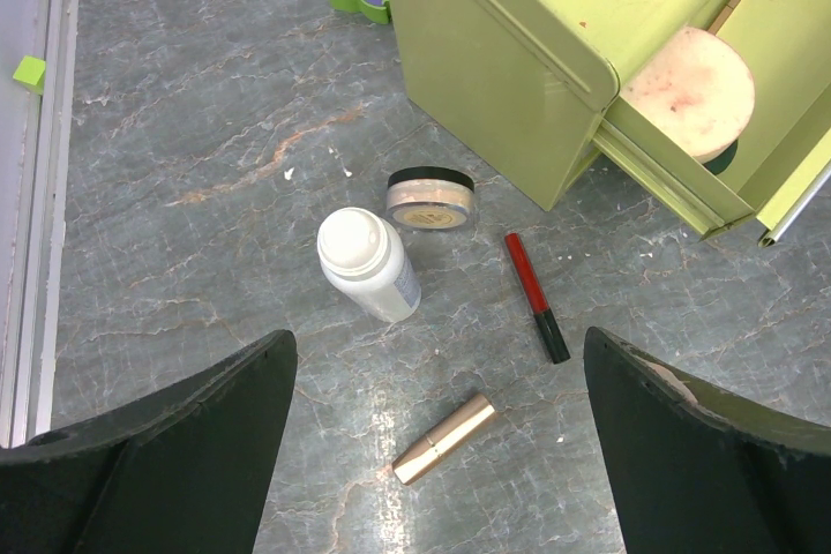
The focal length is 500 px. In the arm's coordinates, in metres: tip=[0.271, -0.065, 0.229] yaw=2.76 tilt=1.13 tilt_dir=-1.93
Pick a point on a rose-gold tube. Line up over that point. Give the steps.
Rose-gold tube: at (444, 439)
Going straight down, the gripper lands at: (453, 378)
Error right in the image: about -0.005 m
Error up in the image: about -0.041 m
Image right, in the arm's axes = (cos(yaw), sin(yaw)) = (cos(2.76), sin(2.76)) = (-0.928, 0.372)
Image up, in the arm's axes = (-sin(yaw), cos(yaw)) = (-0.372, -0.928)
Move = error right * image right + error up * image up = -0.005 * (-0.928, 0.372) + (-0.041) * (-0.372, -0.928) = (0.020, 0.036) m
New position = tip + move = (0.271, -0.065) + (0.020, 0.036) = (0.291, -0.029) m
Length of the move = sqrt(0.020^2 + 0.036^2) = 0.041 m
Lined up before the move (within 0.02 m)? 0.041 >= 0.02, so no
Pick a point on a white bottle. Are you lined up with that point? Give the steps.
White bottle: at (369, 263)
Going straight down, the gripper lands at: (453, 378)
Error right in the image: about -0.036 m
Error up in the image: about 0.046 m
Image right, in the arm's axes = (cos(yaw), sin(yaw)) = (cos(2.76), sin(2.76)) = (-0.928, 0.372)
Image up, in the arm's axes = (-sin(yaw), cos(yaw)) = (-0.372, -0.928)
Move = error right * image right + error up * image up = -0.036 * (-0.928, 0.372) + 0.046 * (-0.372, -0.928) = (0.016, -0.056) m
New position = tip + move = (0.271, -0.065) + (0.016, -0.056) = (0.287, -0.121) m
Length of the move = sqrt(0.016^2 + (-0.056)^2) = 0.058 m
Lined up (within 0.02 m)? 0.058 >= 0.02, so no
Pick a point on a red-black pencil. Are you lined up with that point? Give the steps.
Red-black pencil: at (537, 297)
Going straight down, the gripper lands at: (453, 378)
Error right in the image: about 0.061 m
Error up in the image: about 0.057 m
Image right, in the arm's axes = (cos(yaw), sin(yaw)) = (cos(2.76), sin(2.76)) = (-0.928, 0.372)
Image up, in the arm's axes = (-sin(yaw), cos(yaw)) = (-0.372, -0.928)
Move = error right * image right + error up * image up = 0.061 * (-0.928, 0.372) + 0.057 * (-0.372, -0.928) = (-0.078, -0.030) m
New position = tip + move = (0.271, -0.065) + (-0.078, -0.030) = (0.193, -0.095) m
Length of the move = sqrt((-0.078)^2 + (-0.030)^2) = 0.084 m
Lined up (within 0.02 m)? 0.084 >= 0.02, so no
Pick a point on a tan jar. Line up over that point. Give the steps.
Tan jar: at (432, 199)
Going straight down, the gripper lands at: (453, 378)
Error right in the image: about -0.011 m
Error up in the image: about 0.112 m
Image right, in the arm's axes = (cos(yaw), sin(yaw)) = (cos(2.76), sin(2.76)) = (-0.928, 0.372)
Image up, in the arm's axes = (-sin(yaw), cos(yaw)) = (-0.372, -0.928)
Move = error right * image right + error up * image up = -0.011 * (-0.928, 0.372) + 0.112 * (-0.372, -0.928) = (-0.031, -0.108) m
New position = tip + move = (0.271, -0.065) + (-0.031, -0.108) = (0.240, -0.173) m
Length of the move = sqrt((-0.031)^2 + (-0.108)^2) = 0.112 m
Lined up before the move (within 0.02 m)? 0.112 >= 0.02, so no
